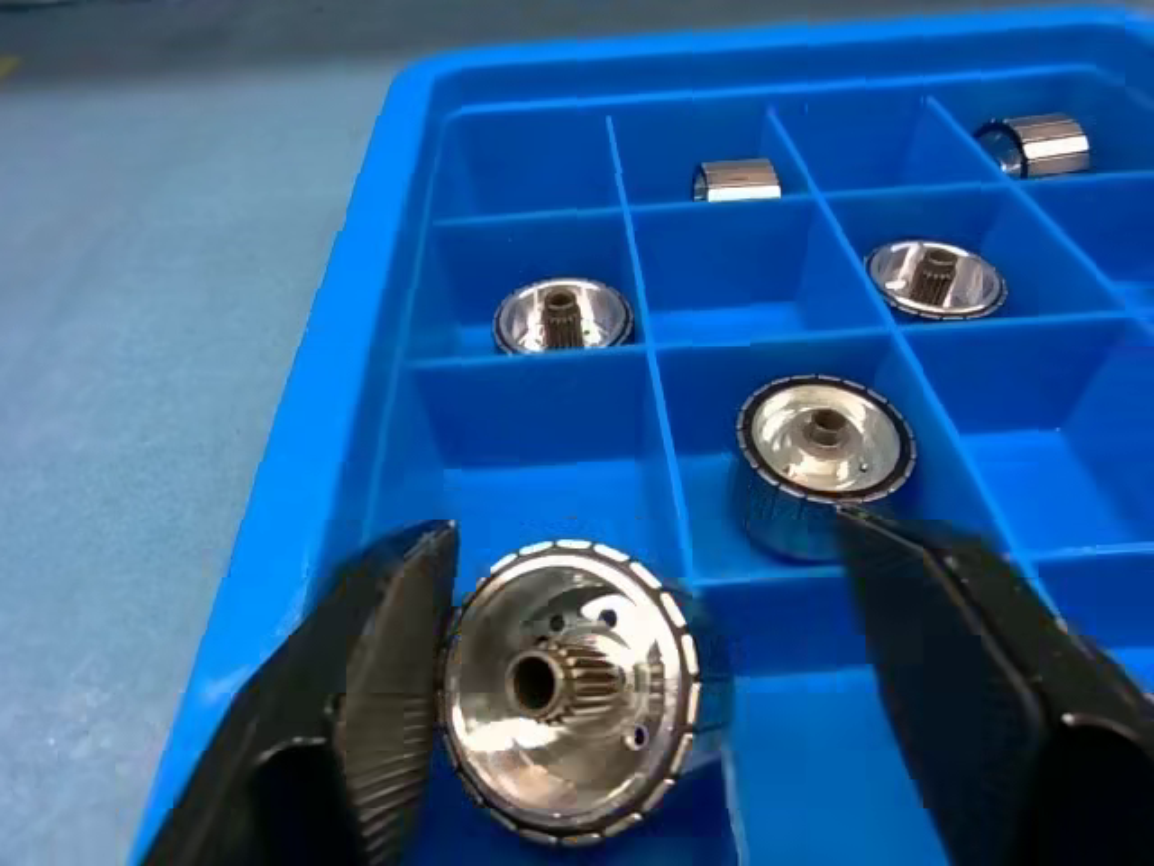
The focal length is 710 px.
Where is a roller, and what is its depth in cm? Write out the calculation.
Location: (568, 695)
Opposite edges: (464, 782), (686, 594)
Apparent size = sqrt((686 - 464)^2 + (782 - 594)^2) = 291 px
Real size: about 4.1 cm
Depth = focal length * real size / apparent size = 710 * 4.1 / 291 = 10.0 cm
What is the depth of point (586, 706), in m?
0.100
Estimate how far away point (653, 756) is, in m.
0.097
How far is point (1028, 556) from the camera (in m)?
0.118
